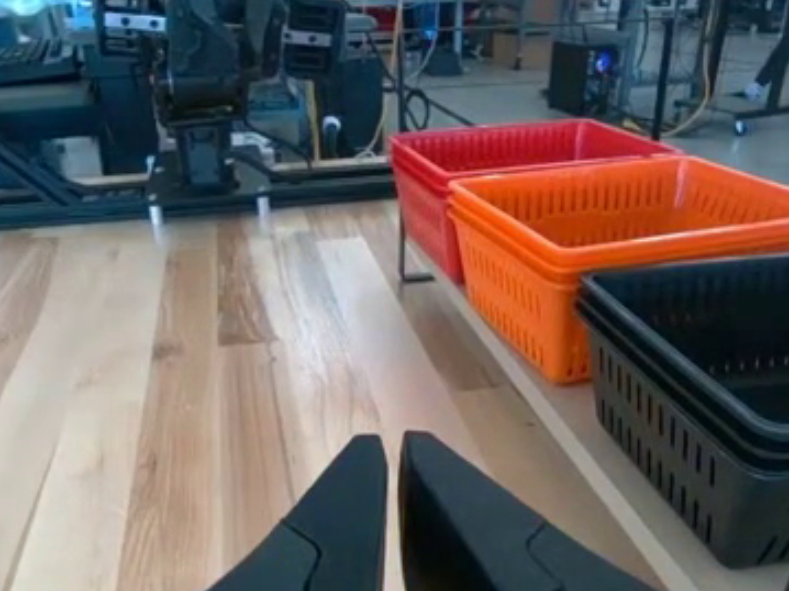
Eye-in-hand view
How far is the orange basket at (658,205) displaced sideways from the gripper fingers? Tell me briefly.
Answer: 20.0 cm to the right.
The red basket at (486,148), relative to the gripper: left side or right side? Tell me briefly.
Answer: Going by the photo, right.
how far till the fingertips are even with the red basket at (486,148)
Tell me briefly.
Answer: 42.5 cm from the fingertips.
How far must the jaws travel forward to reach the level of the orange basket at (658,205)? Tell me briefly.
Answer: Approximately 35.0 cm.
